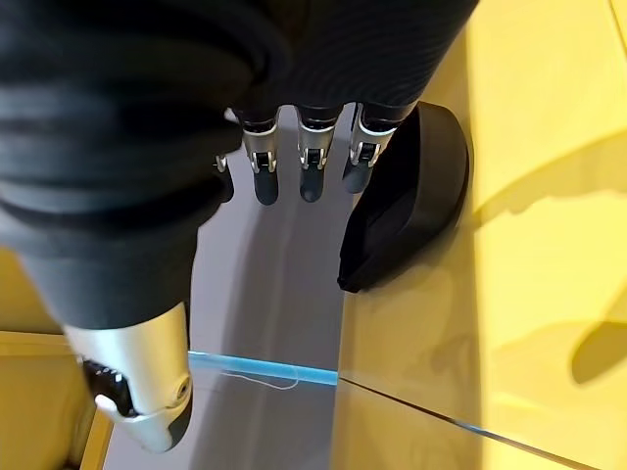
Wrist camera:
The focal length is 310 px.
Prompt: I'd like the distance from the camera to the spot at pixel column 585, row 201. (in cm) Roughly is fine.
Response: 16 cm.

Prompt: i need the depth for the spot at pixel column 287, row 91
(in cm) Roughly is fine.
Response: 8 cm.

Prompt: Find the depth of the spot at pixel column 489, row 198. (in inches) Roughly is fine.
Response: 9 in.

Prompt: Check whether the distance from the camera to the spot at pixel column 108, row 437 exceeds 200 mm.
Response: Yes.

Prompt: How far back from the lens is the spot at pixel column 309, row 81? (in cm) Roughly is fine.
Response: 7 cm.

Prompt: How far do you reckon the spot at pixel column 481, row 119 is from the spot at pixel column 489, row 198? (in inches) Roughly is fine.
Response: 3 in.

